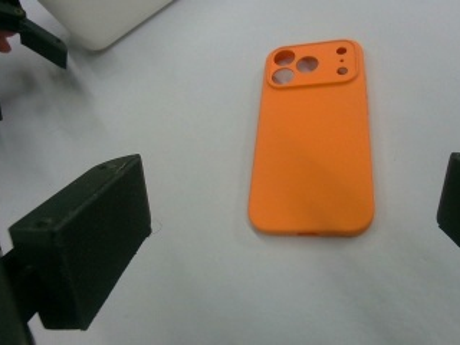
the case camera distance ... 204 millimetres
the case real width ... 75 millimetres
